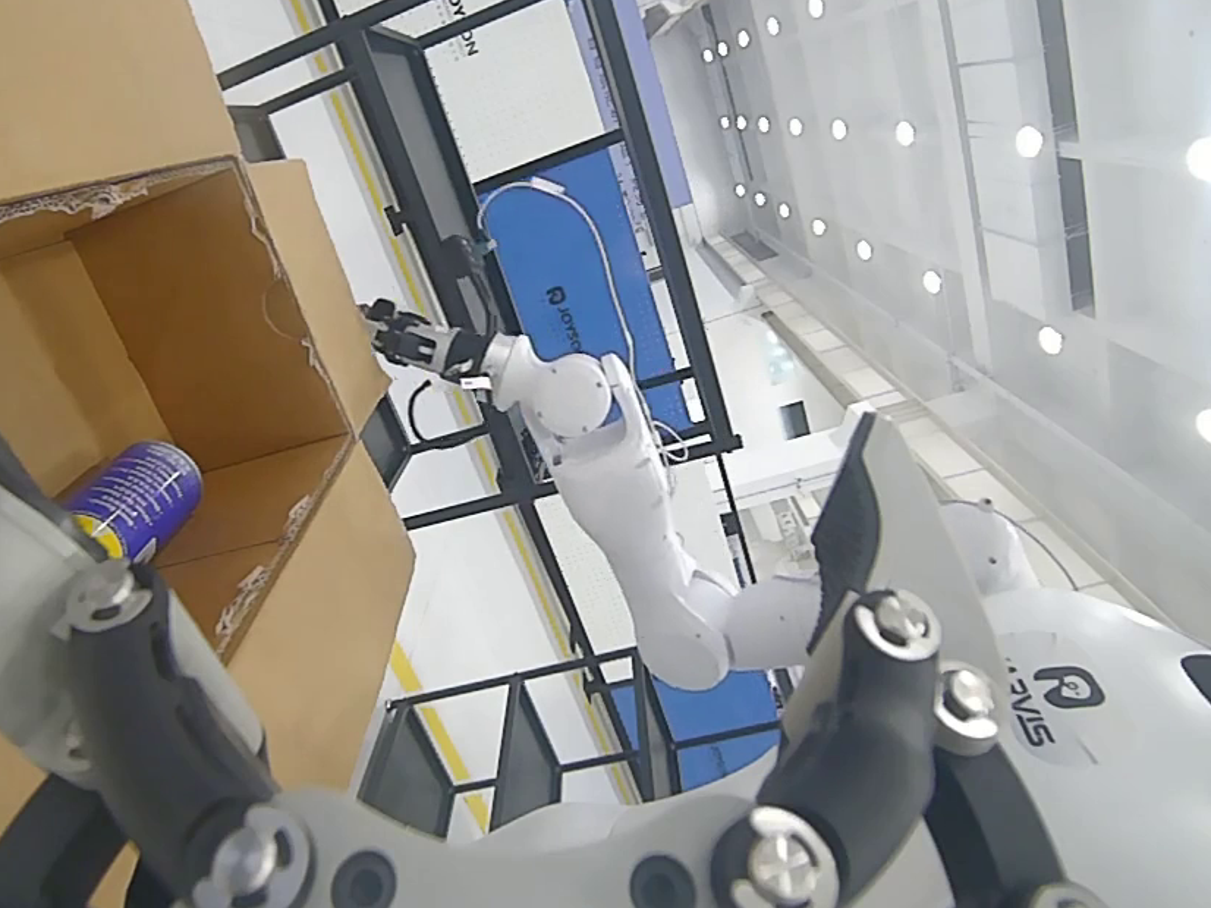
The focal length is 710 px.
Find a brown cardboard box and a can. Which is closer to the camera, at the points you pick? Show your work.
Brown cardboard box: pixel (72, 258), depth ≈ 52.2 cm
Can: pixel (144, 495), depth ≈ 45.1 cm
Comparison: 45.1 < 52.2
Closer: can
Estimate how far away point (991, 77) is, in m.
4.465
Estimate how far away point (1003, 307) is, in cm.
504.2
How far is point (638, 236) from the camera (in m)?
3.145
